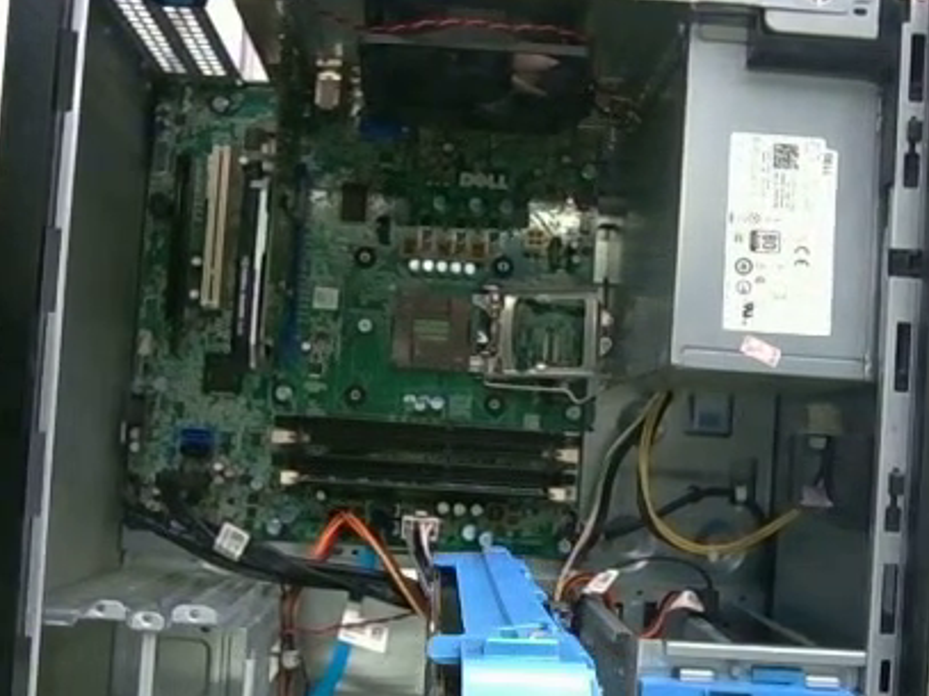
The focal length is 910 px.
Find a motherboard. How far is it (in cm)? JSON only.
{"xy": [373, 334], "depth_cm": 48.8}
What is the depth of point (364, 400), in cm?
48.7
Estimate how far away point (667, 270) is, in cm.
36.4
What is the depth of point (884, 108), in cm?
35.1
